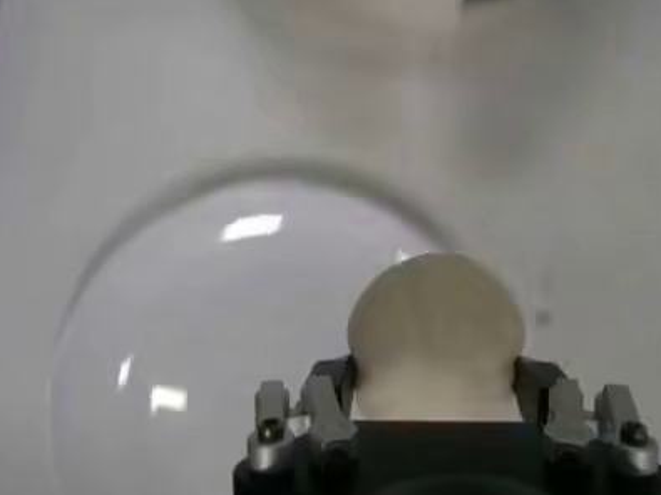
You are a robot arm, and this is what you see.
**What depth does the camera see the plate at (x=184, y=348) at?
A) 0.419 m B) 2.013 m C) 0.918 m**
A)

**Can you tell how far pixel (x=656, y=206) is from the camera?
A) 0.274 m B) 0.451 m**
B)

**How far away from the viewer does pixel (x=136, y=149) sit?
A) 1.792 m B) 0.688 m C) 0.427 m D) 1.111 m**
C)

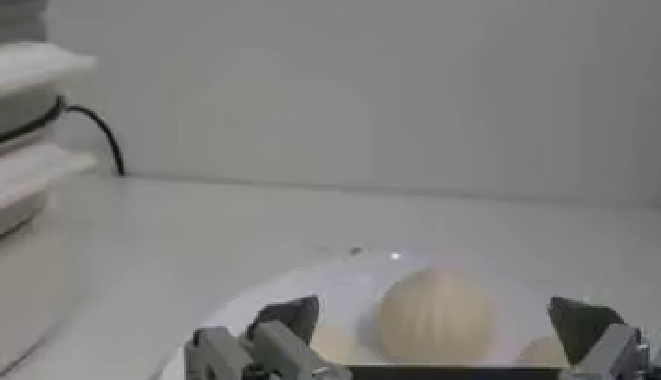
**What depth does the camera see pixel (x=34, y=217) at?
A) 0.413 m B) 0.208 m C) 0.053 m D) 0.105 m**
A)

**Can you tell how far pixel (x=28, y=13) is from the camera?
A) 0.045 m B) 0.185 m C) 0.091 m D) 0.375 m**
D)

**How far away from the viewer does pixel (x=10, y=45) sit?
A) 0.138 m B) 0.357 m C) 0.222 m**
B)

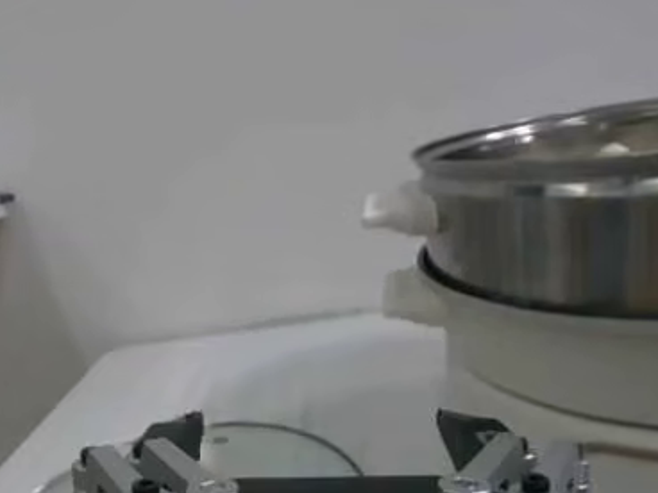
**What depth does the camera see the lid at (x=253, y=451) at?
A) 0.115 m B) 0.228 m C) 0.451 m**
C)

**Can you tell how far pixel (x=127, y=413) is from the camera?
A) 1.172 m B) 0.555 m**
B)

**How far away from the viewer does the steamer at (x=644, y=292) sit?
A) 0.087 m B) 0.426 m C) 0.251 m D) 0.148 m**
C)

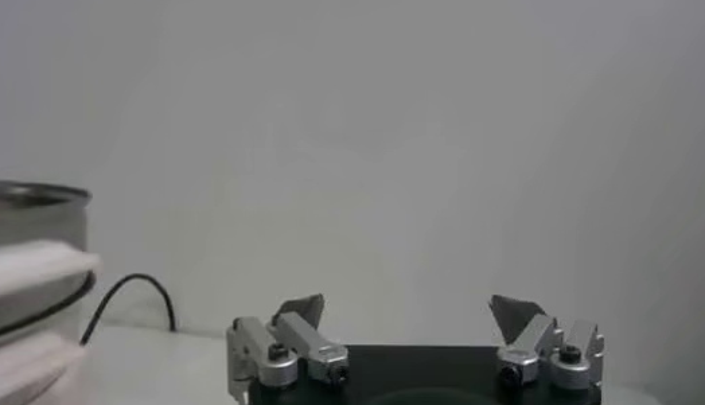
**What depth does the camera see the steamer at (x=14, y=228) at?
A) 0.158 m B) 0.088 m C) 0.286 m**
C)

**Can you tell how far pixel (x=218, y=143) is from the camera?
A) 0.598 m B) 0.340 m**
A)

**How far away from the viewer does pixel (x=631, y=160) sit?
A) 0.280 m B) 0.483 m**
B)

